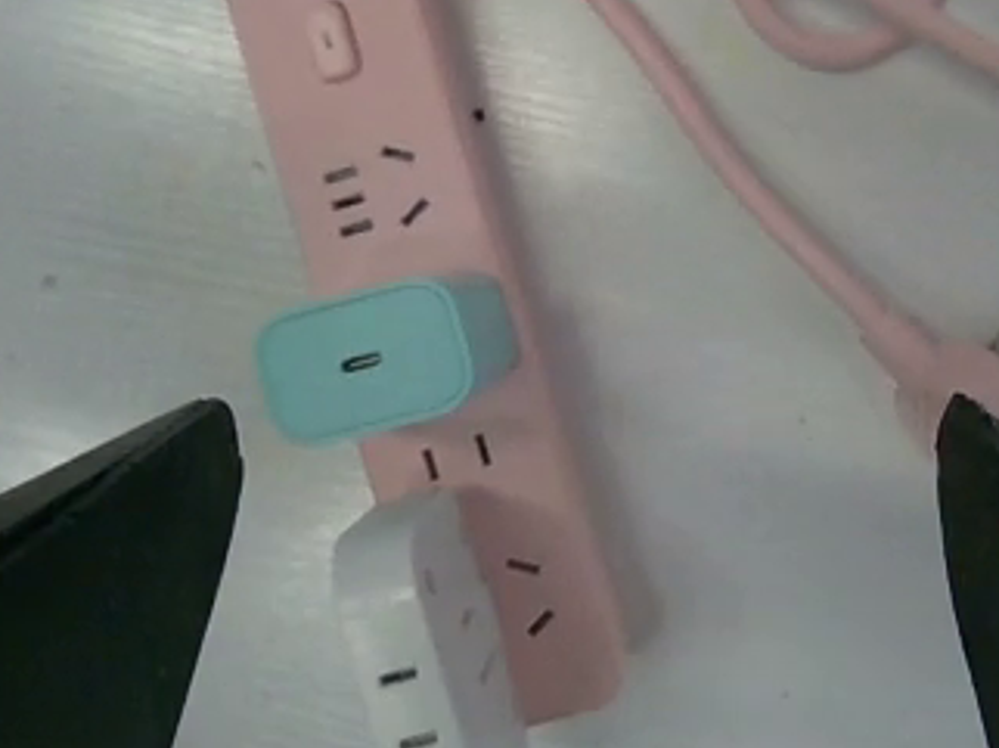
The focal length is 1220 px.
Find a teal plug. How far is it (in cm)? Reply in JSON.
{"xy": [367, 364], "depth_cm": 23.7}
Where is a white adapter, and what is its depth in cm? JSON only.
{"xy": [417, 612], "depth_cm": 22.3}
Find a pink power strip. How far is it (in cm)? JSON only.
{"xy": [355, 69], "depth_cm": 27.6}
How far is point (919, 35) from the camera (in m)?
0.26
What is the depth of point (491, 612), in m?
0.27
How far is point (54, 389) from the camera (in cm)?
31.7
